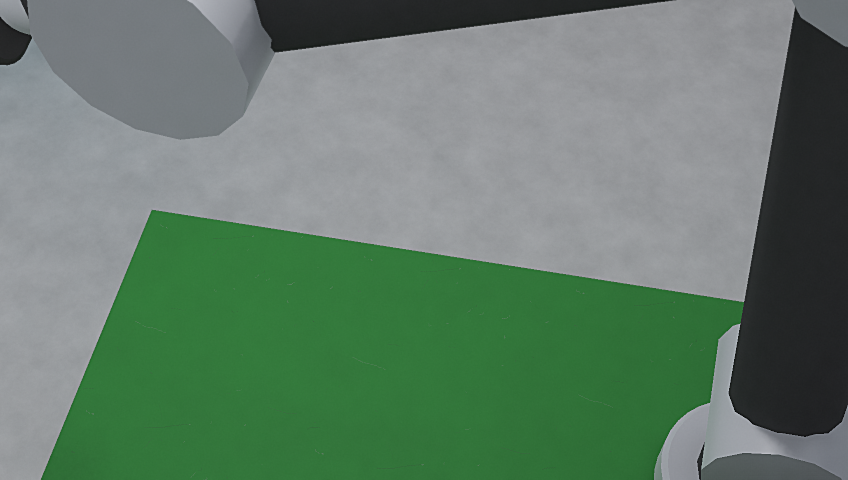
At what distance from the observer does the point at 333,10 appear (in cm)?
40.0

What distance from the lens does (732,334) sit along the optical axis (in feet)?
2.28

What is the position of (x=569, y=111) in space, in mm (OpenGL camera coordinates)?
(261, 230, -1919)

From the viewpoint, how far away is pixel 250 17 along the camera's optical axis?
1.310 ft

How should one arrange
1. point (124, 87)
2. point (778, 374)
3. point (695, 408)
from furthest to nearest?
point (695, 408)
point (778, 374)
point (124, 87)

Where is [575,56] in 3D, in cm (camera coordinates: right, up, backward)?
(28.3, 34.3, -200.1)

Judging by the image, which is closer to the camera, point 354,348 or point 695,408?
point 695,408

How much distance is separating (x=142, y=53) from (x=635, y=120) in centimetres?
158.6

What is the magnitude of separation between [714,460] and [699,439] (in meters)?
0.12

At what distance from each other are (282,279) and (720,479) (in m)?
0.39

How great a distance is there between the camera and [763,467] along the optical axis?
63.9 centimetres

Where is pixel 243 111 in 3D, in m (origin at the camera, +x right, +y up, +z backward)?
(-0.070, 0.050, -0.417)

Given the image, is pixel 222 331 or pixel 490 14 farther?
pixel 222 331

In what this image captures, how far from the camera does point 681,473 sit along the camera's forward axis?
0.75m

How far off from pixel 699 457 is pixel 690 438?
20mm

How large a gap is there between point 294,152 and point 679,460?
1.21 metres

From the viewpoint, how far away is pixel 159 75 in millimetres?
414

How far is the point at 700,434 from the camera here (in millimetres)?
767

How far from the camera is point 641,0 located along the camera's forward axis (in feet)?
1.29

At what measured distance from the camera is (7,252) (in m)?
1.72

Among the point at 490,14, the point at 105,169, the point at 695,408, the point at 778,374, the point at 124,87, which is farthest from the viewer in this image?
the point at 105,169

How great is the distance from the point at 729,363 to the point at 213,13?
0.43m
